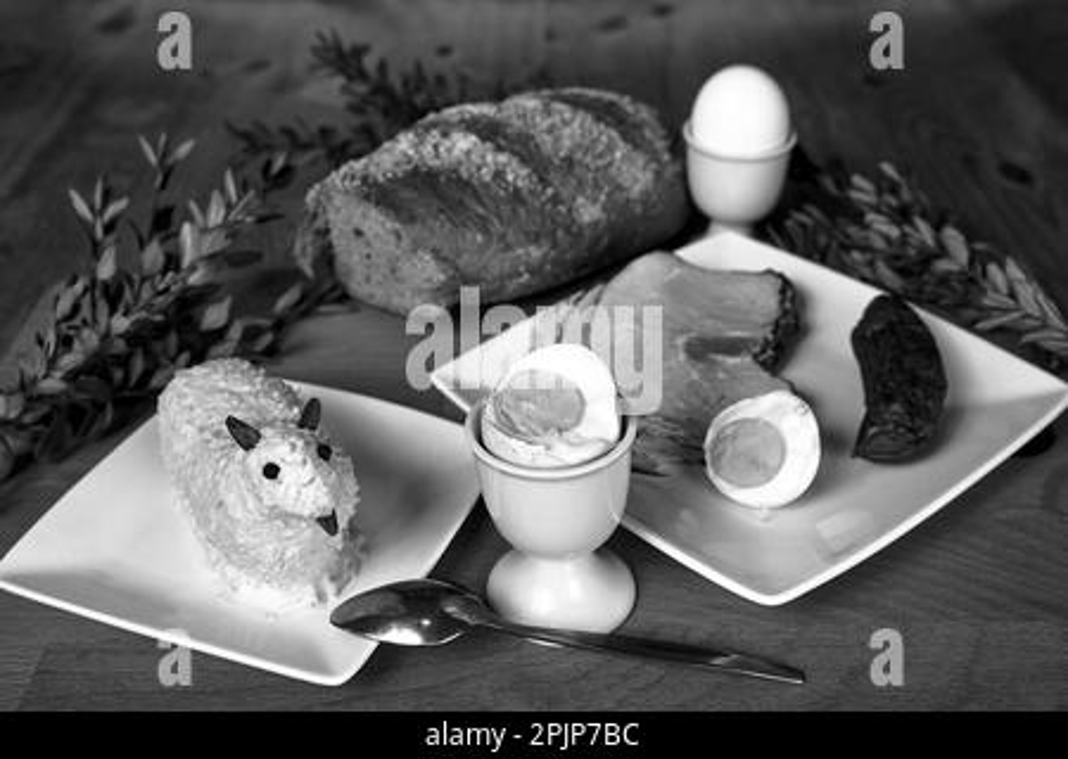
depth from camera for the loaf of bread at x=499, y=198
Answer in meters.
0.814 meters
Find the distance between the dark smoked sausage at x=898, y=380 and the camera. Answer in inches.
28.1 inches
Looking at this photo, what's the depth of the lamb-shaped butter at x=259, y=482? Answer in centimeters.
61.5 centimeters
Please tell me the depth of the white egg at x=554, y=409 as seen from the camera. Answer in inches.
24.1 inches
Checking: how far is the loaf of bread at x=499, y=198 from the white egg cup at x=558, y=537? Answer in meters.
0.220 meters
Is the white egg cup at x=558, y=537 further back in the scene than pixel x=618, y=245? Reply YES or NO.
NO
